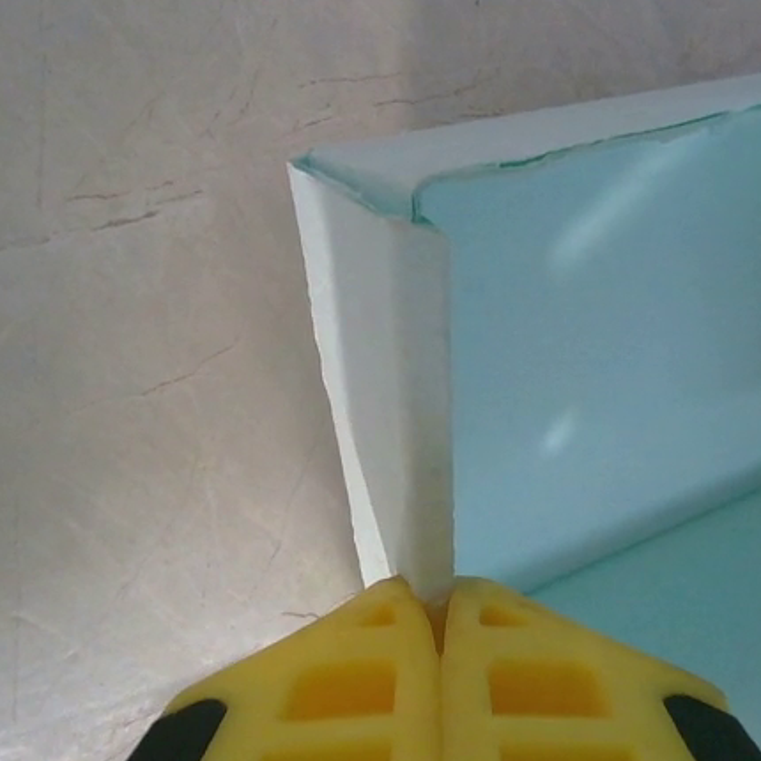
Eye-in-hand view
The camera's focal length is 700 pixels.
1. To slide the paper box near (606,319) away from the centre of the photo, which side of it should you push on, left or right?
Left.
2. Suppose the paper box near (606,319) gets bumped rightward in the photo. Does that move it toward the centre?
No.
